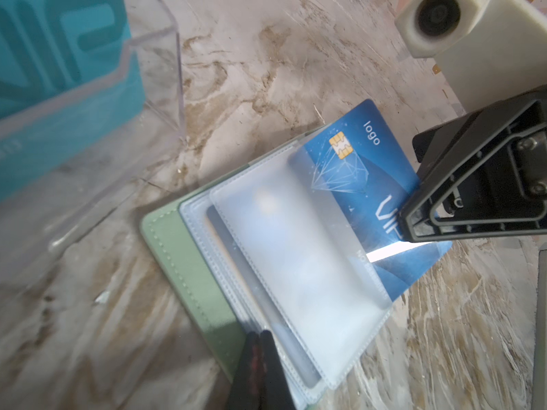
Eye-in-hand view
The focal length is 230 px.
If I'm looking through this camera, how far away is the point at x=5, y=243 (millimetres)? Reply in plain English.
In camera coordinates, the point at x=5, y=243 has a depth of 65 millimetres.

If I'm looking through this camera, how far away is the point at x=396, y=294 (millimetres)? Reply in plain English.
In camera coordinates, the point at x=396, y=294 has a depth of 115 millimetres.

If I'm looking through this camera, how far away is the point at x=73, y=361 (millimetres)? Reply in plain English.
In camera coordinates, the point at x=73, y=361 has a depth of 65 millimetres.

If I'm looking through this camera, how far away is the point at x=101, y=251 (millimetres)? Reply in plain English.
In camera coordinates, the point at x=101, y=251 has a depth of 79 millimetres.

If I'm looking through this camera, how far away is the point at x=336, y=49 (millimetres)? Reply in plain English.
In camera coordinates, the point at x=336, y=49 has a depth of 278 millimetres.

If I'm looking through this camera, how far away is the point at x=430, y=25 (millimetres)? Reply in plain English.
In camera coordinates, the point at x=430, y=25 has a depth of 135 millimetres.

